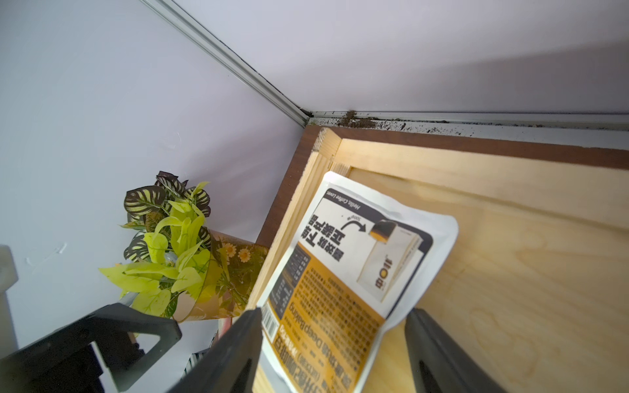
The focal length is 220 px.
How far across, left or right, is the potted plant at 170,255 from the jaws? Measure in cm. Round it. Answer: Left 25 cm
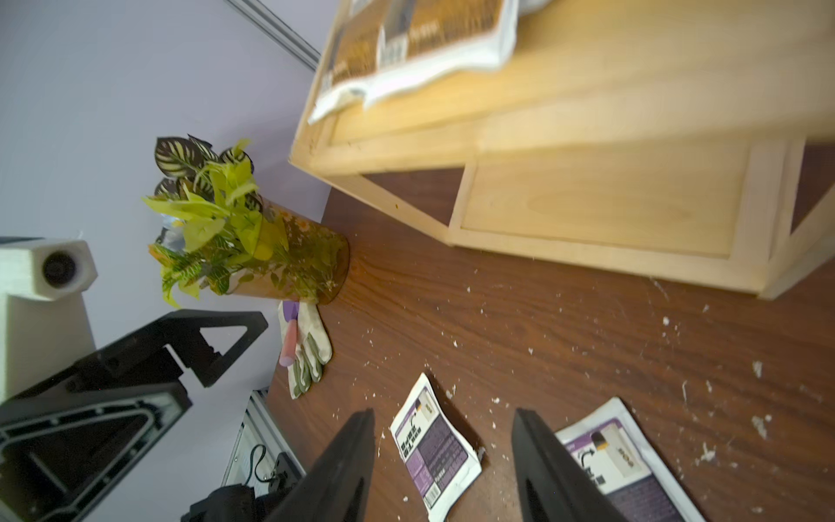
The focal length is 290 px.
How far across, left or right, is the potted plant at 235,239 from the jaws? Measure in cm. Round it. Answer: Left 28 cm
